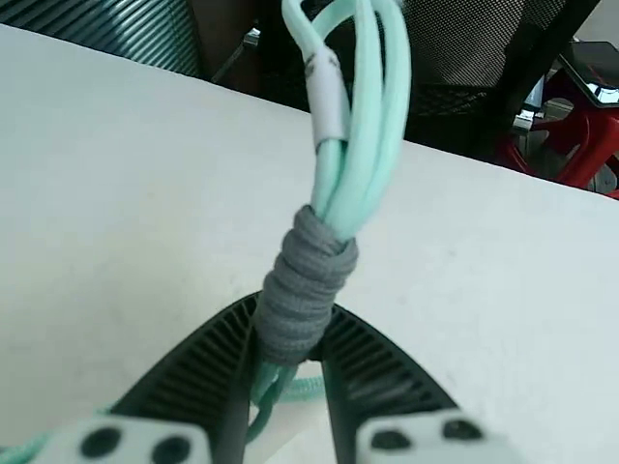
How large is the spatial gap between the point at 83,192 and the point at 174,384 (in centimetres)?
38.7

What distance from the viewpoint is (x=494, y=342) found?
370 mm

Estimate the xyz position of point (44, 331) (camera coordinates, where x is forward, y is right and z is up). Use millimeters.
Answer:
(340, -214, -77)

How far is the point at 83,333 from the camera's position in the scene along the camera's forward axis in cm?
34.2

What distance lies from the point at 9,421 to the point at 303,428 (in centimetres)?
20.6

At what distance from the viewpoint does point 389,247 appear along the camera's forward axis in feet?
1.353

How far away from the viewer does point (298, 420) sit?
32.0 cm

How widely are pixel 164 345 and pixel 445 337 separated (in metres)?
0.229

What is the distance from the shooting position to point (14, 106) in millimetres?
471

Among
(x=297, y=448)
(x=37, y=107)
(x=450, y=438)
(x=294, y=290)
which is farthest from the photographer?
(x=37, y=107)

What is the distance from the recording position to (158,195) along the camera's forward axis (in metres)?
0.422

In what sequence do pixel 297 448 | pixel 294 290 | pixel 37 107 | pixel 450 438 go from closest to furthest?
pixel 450 438, pixel 294 290, pixel 297 448, pixel 37 107

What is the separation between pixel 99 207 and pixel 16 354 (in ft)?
0.466

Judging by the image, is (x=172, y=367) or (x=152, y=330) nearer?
(x=172, y=367)

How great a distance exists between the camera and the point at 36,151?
43.9cm

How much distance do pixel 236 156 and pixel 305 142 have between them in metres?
0.076

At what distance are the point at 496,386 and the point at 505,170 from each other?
242 millimetres

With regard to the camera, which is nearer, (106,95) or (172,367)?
(172,367)

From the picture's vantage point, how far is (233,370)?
0.316ft

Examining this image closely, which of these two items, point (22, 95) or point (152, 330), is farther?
point (22, 95)

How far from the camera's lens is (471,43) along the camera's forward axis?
0.572 meters

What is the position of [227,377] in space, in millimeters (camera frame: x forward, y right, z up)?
(94, -20, -31)

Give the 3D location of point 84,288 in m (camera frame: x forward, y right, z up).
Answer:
(0.362, -0.194, -0.047)
